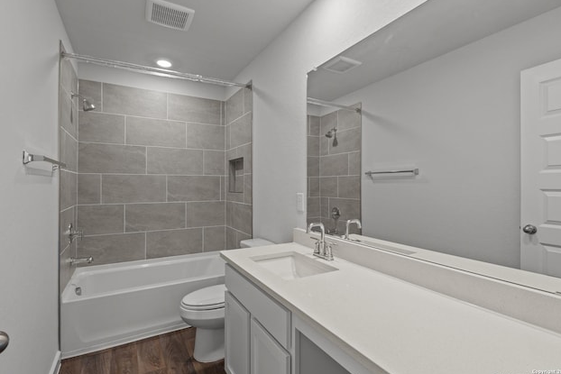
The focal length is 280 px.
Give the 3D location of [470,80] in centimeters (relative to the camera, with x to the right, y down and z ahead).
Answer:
(68, -38, 100)

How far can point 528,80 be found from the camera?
0.85 metres

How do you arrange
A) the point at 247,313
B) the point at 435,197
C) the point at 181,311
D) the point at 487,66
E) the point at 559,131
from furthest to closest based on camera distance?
the point at 181,311 > the point at 247,313 > the point at 435,197 > the point at 487,66 > the point at 559,131

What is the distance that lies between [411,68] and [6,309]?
197cm

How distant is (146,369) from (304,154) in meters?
1.85

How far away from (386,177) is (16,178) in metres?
1.69

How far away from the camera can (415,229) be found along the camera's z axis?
1.24 metres

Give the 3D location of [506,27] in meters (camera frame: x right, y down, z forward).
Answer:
(0.74, -0.52, 0.91)

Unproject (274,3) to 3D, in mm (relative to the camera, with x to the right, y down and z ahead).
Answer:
(-39, -1233, 1869)

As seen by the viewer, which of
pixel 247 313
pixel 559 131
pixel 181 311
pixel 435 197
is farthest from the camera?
pixel 181 311

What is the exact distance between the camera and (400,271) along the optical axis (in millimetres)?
1254

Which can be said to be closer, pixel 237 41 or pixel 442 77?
pixel 442 77

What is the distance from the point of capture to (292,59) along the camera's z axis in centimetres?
210

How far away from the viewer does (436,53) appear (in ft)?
3.67

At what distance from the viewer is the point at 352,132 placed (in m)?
1.57

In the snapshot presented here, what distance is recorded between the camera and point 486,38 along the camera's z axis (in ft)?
3.14

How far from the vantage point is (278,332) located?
3.67 ft

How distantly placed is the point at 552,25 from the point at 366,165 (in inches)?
32.5

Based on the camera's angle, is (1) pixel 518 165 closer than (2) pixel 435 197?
Yes

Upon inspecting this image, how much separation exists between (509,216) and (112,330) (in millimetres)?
2695

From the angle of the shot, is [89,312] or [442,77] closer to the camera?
[442,77]

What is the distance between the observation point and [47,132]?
5.66 ft

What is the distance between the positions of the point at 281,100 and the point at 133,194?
1910 mm
